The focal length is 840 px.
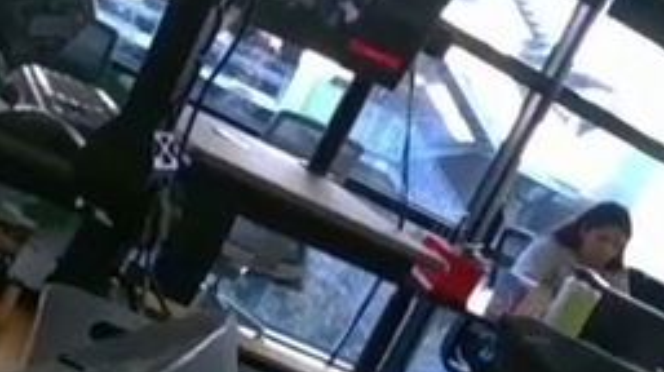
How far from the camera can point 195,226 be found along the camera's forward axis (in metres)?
1.113

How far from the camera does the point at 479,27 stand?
3558 millimetres

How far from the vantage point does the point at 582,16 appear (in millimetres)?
3584

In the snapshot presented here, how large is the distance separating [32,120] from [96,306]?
0.516 metres

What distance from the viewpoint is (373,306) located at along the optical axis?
132.20 inches

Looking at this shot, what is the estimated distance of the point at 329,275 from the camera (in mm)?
3393

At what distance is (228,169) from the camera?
3.647 feet

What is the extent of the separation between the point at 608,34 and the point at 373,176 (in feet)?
3.813

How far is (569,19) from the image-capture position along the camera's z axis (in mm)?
3592

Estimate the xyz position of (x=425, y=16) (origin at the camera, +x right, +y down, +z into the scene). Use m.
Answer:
(0.130, -0.240, 1.203)

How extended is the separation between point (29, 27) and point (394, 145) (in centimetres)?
313.4

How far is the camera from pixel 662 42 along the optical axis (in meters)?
3.651

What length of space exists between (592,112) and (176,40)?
10.520ft

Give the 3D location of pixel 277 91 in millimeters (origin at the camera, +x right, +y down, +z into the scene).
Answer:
(-209, -357, 3190)

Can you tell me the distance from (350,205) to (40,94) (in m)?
0.520

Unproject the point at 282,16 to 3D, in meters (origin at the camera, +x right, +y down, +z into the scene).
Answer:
(-0.082, -0.278, 1.385)

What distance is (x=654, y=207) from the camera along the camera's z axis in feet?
12.341

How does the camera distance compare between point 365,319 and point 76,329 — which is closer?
point 76,329
